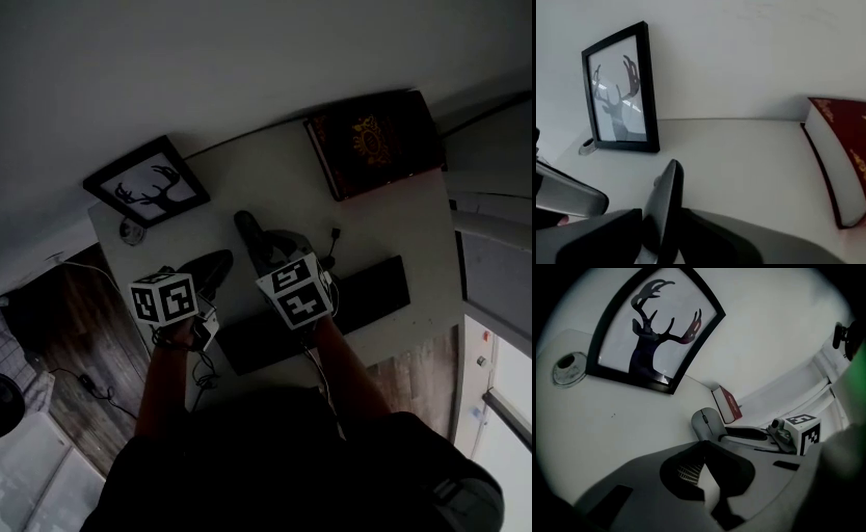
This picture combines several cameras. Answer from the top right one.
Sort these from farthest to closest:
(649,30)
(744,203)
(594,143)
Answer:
(594,143) > (649,30) > (744,203)

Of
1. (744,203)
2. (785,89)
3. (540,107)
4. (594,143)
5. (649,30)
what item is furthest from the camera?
(540,107)

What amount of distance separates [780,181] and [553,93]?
0.573 metres

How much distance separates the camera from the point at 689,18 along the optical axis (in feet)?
0.562

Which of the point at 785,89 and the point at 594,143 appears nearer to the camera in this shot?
the point at 785,89

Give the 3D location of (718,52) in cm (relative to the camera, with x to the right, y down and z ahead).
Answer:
(3.0, -11.5, 19.8)

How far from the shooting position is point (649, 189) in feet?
0.546

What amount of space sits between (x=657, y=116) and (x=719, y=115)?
0.124 m

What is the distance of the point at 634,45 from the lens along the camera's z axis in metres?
0.181

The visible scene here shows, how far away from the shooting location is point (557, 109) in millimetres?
316

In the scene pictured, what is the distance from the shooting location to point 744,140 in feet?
0.718

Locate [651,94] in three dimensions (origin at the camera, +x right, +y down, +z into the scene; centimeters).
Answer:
(-7.1, -5.7, 19.7)

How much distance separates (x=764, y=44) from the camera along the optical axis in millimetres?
182

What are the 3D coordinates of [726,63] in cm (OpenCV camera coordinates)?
(4.0, -10.1, 20.7)

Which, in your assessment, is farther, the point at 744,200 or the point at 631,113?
the point at 631,113

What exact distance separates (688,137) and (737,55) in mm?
146

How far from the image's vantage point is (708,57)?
0.672 ft

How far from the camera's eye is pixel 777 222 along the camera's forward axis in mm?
126

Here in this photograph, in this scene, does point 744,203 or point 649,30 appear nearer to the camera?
point 744,203

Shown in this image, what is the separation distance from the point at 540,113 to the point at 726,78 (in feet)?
2.271

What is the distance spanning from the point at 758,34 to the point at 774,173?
179 millimetres

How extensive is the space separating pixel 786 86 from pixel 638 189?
26.5 centimetres

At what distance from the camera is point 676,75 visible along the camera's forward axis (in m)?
0.227
